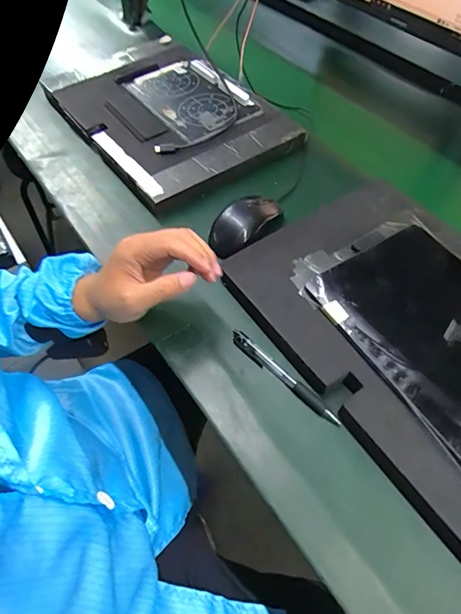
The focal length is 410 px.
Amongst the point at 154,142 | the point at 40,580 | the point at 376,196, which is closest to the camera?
the point at 40,580

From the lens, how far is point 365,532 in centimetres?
33.3

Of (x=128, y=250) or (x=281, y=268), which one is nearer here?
(x=128, y=250)

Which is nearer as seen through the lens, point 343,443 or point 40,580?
point 40,580

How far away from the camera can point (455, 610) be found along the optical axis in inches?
12.02

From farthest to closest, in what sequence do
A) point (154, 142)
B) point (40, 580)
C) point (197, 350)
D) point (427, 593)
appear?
point (154, 142), point (197, 350), point (427, 593), point (40, 580)

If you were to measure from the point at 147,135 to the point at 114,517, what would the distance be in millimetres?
492

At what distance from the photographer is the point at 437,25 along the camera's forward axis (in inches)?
26.99

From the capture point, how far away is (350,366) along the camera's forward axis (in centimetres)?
38.7

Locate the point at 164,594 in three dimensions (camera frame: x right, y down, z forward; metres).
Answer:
(-0.071, 0.309, 0.438)

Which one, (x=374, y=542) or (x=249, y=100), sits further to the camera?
(x=249, y=100)

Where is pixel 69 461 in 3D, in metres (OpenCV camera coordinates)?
(-0.138, 0.132, 0.349)

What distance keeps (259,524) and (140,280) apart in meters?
0.835

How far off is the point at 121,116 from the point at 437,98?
1.807 ft

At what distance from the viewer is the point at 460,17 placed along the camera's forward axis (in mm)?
646

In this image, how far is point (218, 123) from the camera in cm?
59.9

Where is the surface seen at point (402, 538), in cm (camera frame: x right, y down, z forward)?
(13.9, 18.7, 33.0)

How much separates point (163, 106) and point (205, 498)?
2.933 ft

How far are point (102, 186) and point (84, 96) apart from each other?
0.597ft

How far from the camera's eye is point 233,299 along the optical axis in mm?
468

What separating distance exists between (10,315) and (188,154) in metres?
0.312

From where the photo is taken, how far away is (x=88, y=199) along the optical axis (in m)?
0.566

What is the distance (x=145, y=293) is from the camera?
14.28 inches
